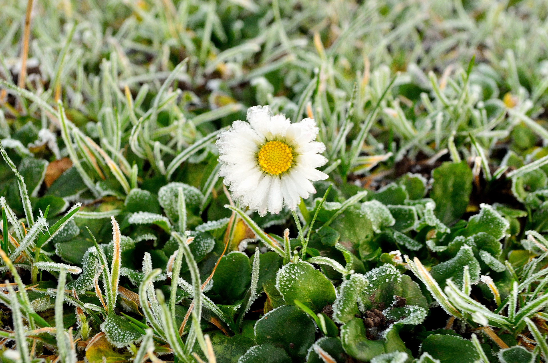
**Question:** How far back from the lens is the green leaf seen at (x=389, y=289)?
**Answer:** Approx. 123 millimetres

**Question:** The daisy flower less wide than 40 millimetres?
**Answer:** Yes

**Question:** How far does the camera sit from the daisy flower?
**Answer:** Approx. 120 millimetres

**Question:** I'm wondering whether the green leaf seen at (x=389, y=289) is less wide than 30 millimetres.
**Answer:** Yes

